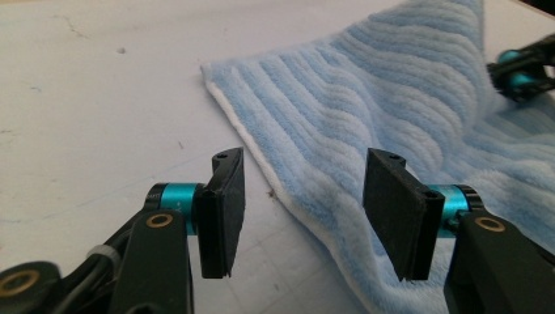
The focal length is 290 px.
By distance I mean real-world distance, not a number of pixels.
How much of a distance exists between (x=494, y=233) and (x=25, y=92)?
226 mm

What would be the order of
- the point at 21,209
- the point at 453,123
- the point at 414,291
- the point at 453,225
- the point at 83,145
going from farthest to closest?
1. the point at 453,123
2. the point at 83,145
3. the point at 21,209
4. the point at 414,291
5. the point at 453,225

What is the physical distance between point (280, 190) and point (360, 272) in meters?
0.056

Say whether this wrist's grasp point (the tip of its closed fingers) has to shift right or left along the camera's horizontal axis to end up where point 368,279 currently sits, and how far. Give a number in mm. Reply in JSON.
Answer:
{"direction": "right", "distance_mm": 21}

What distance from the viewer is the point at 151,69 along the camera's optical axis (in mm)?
193

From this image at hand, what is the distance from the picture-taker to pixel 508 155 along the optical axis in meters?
0.173

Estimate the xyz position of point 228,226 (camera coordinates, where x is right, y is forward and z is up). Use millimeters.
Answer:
(-13, 76, -19)

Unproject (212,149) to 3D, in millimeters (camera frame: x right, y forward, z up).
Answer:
(-36, 158, 4)

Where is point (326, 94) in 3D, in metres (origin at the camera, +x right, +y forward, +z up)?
(0.033, 0.192, 0.042)

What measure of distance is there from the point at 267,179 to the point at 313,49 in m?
0.132

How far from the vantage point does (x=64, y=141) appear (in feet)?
0.481

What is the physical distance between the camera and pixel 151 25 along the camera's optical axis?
0.229 m

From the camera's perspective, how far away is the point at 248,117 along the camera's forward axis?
0.576 ft

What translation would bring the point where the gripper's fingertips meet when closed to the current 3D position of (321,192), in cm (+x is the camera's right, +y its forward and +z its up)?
(1.0, 1.7, -0.9)

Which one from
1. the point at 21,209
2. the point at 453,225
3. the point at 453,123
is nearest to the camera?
the point at 453,225

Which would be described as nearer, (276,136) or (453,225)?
(453,225)

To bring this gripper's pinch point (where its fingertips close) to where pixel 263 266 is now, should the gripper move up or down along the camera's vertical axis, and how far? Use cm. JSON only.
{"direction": "down", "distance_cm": 3.9}

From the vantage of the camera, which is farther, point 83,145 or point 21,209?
point 83,145

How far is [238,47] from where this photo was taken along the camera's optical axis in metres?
0.227

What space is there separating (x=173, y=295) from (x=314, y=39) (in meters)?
0.247

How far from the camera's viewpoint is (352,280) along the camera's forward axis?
0.101 m

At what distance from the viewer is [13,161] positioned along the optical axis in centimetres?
13.5

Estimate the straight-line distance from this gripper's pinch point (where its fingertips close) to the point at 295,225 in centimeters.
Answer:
3.2

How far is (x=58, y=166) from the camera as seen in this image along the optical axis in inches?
5.39

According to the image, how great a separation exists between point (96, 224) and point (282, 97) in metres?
0.126
